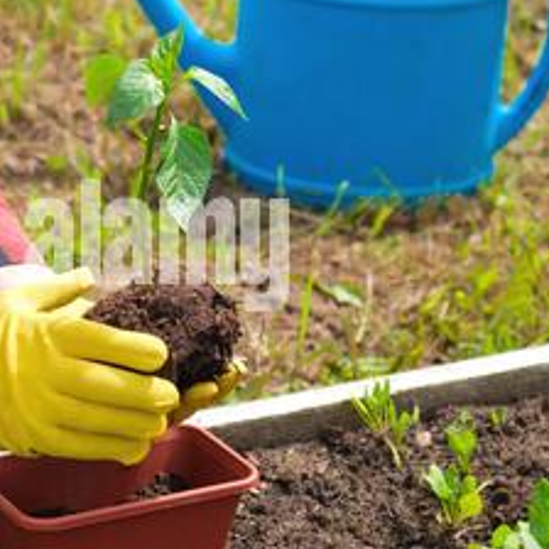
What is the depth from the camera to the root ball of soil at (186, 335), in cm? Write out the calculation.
Edges: (114, 289), (220, 376)
Physical span parallel to the image plane ≈ 7.5 cm
Span in the image = √((220 − 114)² + (376 − 289)²) = 137 px
Focal length ≈ 2660 px
Depth = focal length × physical span ÷ span in the image = 2660 × 7.5 ÷ 137 = 145.6 cm
